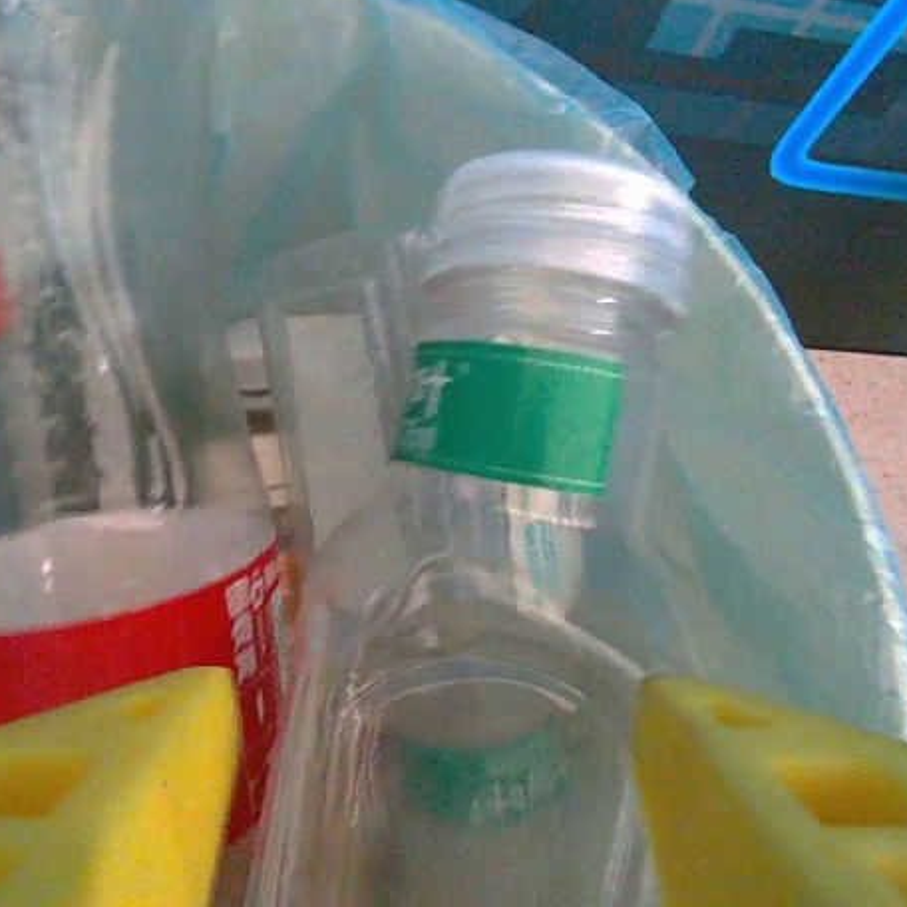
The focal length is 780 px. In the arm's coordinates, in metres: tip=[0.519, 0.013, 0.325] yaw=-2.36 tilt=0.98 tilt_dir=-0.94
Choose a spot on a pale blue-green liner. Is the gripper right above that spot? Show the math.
Pale blue-green liner: pixel (780, 472)
Spot straight below the gripper: (290, 802)
Offset right in the image ~ 0.066 m
Offset up in the image ~ 0.046 m
Image right, in the arm's axes = (cos(yaw), sin(yaw)) = (cos(-2.36), sin(-2.36)) = (-0.710, -0.704)
Image up, in the arm's axes = (-sin(yaw), cos(yaw)) = (0.704, -0.710)
Move = offset right * image right + offset up * image up = 0.066 * (-0.710, -0.704) + 0.046 * (0.704, -0.710) = (-0.014, -0.079) m
Target = tip + move = (0.519, 0.013) + (-0.014, -0.079) = (0.505, -0.066) m
Distance to move = sqrt((-0.014)**2 + (-0.079)**2) = 0.080 m
Lined up (within 0.02 m)? 0.080 >= 0.02, so no
